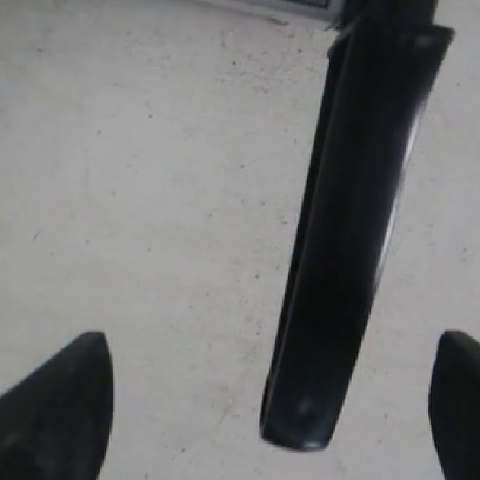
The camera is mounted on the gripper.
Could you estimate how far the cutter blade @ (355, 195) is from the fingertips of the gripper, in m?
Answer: Roughly 0.040 m.
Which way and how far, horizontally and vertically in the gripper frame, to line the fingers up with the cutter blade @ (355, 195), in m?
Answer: Right by 0.017 m; up by 0.035 m.
